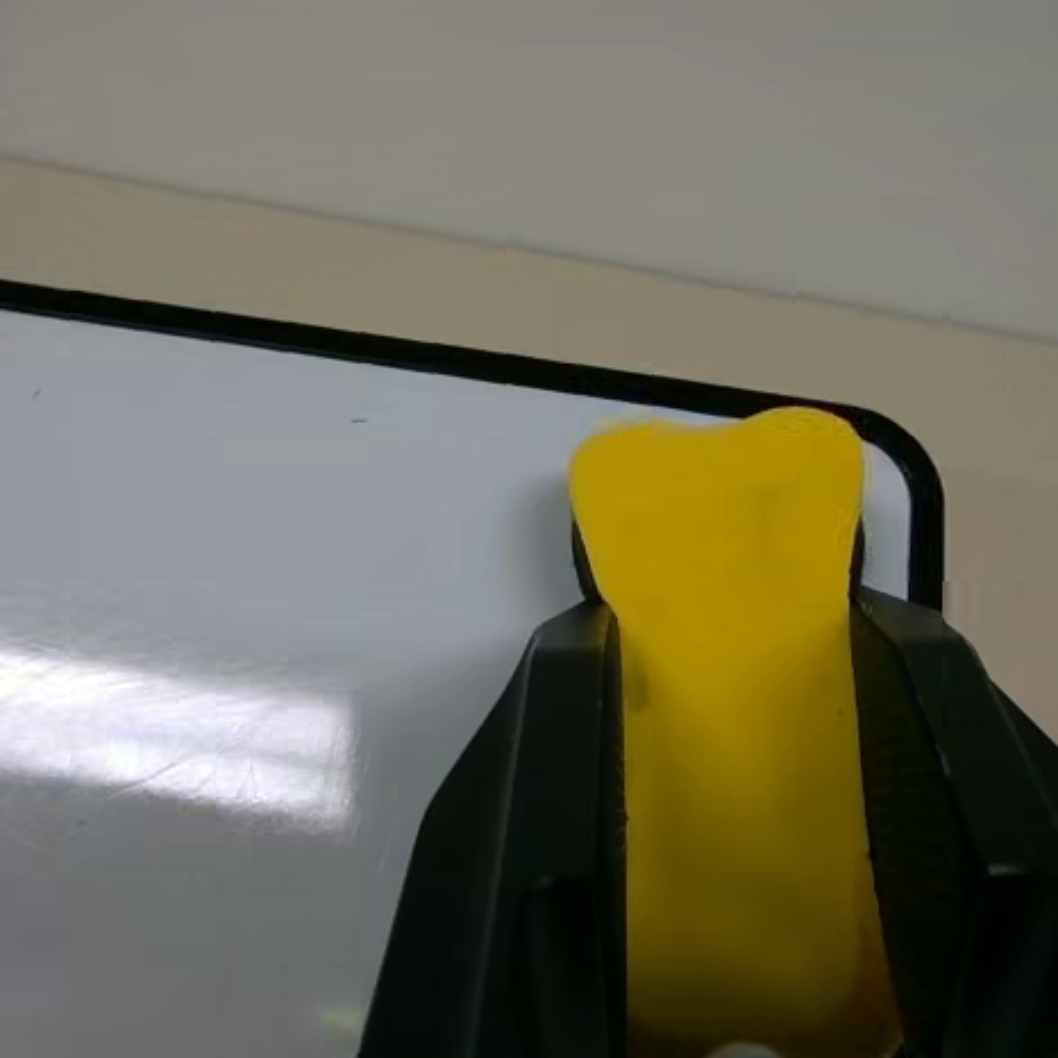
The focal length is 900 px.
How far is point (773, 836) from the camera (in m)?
0.09
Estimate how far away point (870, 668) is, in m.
0.09
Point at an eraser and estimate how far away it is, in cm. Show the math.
Position in the image: (732, 752)
Endpoints: (714, 425), (753, 1039)
Apparent size = √((753 - 714)² + (1039 - 425)²) = 615 px
True size ≈ 6.6 cm
Depth = focal length × true size / apparent size = 900 × 6.6 / 615 = 9.7 cm
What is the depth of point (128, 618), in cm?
10.7
